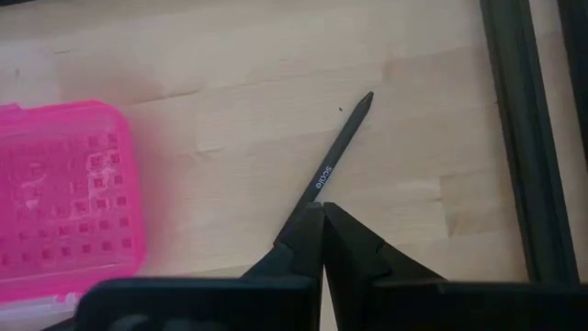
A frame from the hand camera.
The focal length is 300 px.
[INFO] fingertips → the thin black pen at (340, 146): 126 mm
